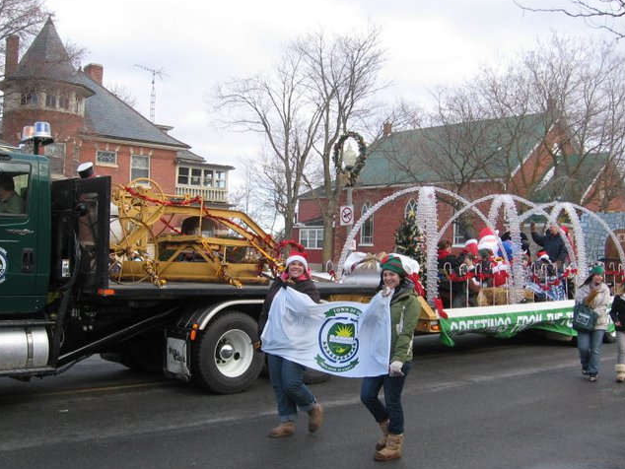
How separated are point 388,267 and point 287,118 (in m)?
33.9

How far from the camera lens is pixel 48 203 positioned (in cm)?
694

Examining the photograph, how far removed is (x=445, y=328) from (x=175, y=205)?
15.0ft

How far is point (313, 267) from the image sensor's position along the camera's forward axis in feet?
151

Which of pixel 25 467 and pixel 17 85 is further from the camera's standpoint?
pixel 17 85

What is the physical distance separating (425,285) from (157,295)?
5.78 metres

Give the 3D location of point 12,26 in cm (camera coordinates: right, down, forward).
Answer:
(-1294, -899, 2862)

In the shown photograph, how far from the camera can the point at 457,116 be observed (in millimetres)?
29712

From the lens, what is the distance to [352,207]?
47.6 ft

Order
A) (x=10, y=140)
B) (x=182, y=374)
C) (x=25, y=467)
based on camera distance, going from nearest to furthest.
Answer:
(x=25, y=467) < (x=182, y=374) < (x=10, y=140)

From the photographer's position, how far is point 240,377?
7833 mm

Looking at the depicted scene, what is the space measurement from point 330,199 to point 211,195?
7.83 meters

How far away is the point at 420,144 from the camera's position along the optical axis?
3170 centimetres

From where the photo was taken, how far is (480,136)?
29.2 metres

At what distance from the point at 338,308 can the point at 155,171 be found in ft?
111

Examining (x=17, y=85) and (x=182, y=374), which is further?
(x=17, y=85)

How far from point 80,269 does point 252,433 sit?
2.61 meters

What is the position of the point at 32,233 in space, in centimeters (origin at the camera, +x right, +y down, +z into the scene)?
(-288, -2, 680)

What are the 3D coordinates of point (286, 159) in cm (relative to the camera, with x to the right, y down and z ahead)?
(-154, -445, 3900)

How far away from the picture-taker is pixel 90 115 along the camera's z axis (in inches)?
1483

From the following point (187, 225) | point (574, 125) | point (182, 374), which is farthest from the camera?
point (574, 125)

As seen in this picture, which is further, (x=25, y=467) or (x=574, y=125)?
(x=574, y=125)

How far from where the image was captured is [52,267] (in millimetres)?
7053
